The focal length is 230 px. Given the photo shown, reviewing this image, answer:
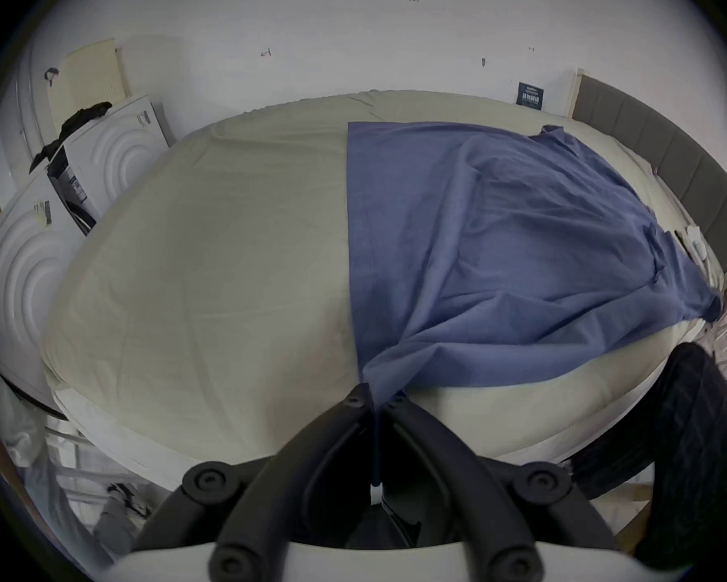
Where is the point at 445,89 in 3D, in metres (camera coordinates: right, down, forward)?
(0.368, -0.931, 0.768)

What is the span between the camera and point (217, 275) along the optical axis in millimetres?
200

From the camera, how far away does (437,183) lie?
25.4 cm

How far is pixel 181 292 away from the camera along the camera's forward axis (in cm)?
19.3

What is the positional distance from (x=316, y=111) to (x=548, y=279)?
2.215 ft

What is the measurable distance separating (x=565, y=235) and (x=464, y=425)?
0.742 feet

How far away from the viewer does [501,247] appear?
190mm

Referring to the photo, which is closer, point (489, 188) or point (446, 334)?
point (446, 334)

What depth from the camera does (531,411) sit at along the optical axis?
0.118 meters

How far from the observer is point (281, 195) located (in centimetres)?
26.2

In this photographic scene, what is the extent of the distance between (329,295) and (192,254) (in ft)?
0.594

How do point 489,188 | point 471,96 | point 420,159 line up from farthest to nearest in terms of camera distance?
point 471,96 → point 420,159 → point 489,188

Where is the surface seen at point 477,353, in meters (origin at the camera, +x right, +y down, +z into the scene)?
(0.069, 0.039, 0.128)

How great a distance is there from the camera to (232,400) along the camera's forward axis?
138mm

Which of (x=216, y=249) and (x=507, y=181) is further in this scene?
(x=507, y=181)

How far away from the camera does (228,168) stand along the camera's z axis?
33.9 cm

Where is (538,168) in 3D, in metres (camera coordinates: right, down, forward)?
(0.295, -0.207, 0.285)

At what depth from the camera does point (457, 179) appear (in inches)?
9.65

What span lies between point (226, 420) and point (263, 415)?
0.031 m

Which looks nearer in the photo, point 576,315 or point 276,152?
point 576,315

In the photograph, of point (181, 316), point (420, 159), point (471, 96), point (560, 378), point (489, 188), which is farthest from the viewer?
point (471, 96)

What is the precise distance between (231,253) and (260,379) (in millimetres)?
136

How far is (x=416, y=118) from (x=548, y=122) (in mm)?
586
